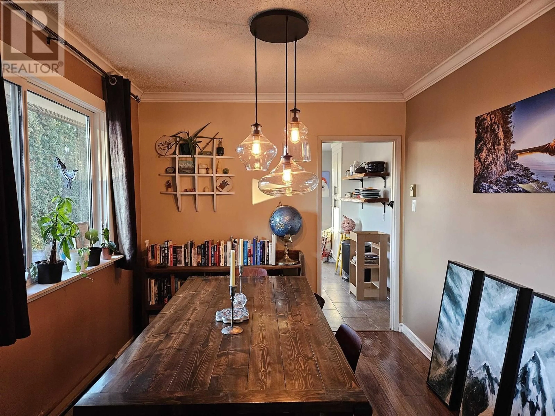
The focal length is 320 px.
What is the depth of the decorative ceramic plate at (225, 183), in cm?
340.8
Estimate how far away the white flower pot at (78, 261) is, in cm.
210.4
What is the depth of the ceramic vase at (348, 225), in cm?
537.9
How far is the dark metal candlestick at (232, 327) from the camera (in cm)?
163.1
